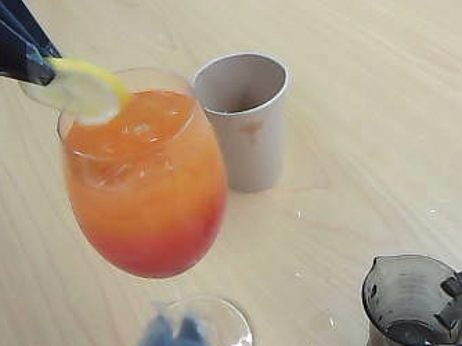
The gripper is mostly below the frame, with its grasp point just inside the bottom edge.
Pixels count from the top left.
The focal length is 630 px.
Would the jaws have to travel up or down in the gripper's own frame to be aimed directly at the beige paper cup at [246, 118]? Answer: In the tool frame, pointing straight at the beige paper cup at [246, 118] requires the gripper to move down.
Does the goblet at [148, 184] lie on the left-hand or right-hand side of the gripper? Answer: In this image, the goblet at [148, 184] sits on the gripper's left.
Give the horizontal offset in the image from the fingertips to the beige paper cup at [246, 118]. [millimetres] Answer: The left/right gap between the gripper fingers and the beige paper cup at [246, 118] measures 10 millimetres right.
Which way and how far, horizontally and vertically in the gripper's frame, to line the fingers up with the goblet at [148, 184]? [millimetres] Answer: The in-plane displacement from the gripper axis to the goblet at [148, 184] amounts to 32 millimetres left and 99 millimetres down.
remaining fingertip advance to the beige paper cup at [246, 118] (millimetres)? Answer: For the fingertips to be even with the beige paper cup at [246, 118], the arm must advance 307 millimetres.
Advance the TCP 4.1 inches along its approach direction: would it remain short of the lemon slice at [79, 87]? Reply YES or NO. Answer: YES
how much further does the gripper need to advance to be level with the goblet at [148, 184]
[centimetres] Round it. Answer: Ignoring sideways offset, the goblet at [148, 184] is ahead of the fingertips along the tool axis by 15 centimetres.
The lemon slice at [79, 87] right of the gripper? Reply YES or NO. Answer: NO
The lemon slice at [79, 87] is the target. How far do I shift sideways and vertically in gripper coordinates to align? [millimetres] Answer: Aligning the claw with the lemon slice at [79, 87] in the gripper frame takes 68 millimetres left and 73 millimetres down.
